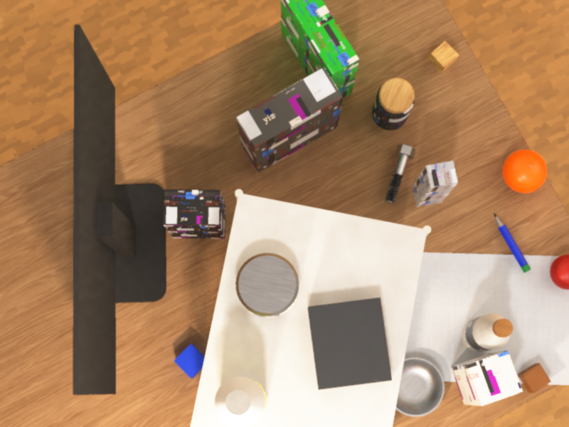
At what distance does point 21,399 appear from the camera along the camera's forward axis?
192.6cm

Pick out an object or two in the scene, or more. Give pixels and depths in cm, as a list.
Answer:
- block (443, 56): 199.1 cm
- bottle (486, 332): 176.8 cm

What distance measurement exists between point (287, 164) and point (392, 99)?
0.801 feet

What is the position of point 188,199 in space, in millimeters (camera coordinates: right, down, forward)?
(-163, -24, 1815)

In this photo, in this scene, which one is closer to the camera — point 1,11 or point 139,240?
point 139,240

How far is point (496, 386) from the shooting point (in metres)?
1.75

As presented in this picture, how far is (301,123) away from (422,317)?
430 millimetres

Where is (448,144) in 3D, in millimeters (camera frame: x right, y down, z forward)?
(308, -129, 2002)

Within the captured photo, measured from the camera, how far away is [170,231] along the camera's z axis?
1892 mm

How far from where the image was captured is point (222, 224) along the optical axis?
74.30 inches

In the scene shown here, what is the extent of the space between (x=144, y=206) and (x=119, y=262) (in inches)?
4.50

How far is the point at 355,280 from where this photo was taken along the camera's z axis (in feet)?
4.78

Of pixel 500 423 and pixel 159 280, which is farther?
pixel 500 423

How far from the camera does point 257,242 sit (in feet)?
4.80

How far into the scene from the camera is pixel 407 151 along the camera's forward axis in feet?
6.46

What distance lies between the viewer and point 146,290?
1.95m

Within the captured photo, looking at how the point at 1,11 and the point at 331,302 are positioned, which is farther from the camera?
the point at 1,11

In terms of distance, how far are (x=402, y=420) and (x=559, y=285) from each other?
37.2 cm
